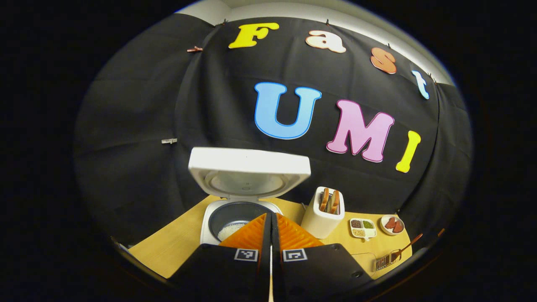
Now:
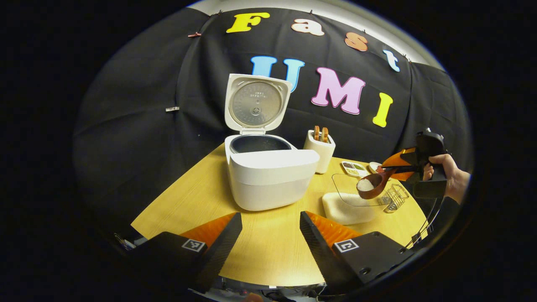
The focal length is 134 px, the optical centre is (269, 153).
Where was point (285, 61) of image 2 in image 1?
[297, 90]
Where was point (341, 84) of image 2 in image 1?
[366, 124]
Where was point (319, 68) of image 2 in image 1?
[339, 102]
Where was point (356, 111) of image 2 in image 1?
[379, 158]
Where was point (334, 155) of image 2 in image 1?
[344, 207]
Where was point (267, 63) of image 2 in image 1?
[274, 93]
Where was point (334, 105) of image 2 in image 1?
[354, 152]
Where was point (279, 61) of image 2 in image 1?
[289, 90]
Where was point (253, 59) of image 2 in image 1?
[257, 87]
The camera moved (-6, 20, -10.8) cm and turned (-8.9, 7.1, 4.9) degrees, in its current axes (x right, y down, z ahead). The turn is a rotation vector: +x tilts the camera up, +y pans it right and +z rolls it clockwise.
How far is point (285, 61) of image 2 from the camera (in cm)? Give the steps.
Same point in image 1: (297, 90)
Lens distortion: too large to triangulate
Depth ≈ 61.9 cm
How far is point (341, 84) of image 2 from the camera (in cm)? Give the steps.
Same point in image 1: (366, 124)
Lens distortion: too large to triangulate
Depth ≈ 62.7 cm
